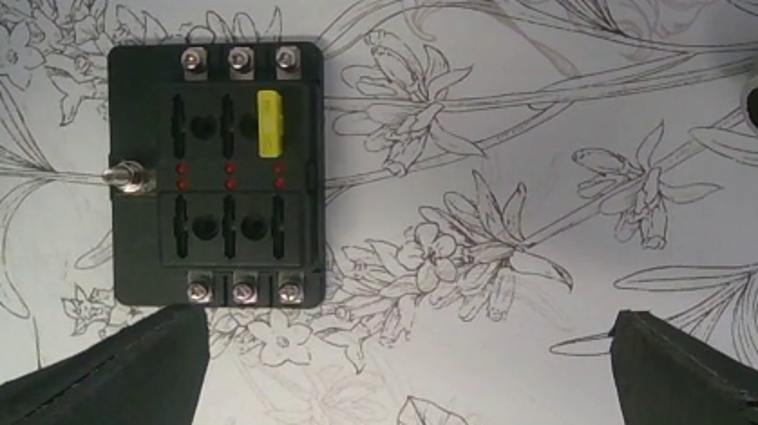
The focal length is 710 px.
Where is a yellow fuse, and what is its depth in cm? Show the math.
Pixel: (272, 122)
Edges: (270, 89), (270, 158)
Span in the image = 158 - 89 = 69 px
Actual span: about 2.0 cm
Distance = focal length * actual span / span in the image = 710 * 2.0 / 69 = 20.6 cm
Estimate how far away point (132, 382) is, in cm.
11.1
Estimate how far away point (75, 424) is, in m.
0.09
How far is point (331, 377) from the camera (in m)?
0.24
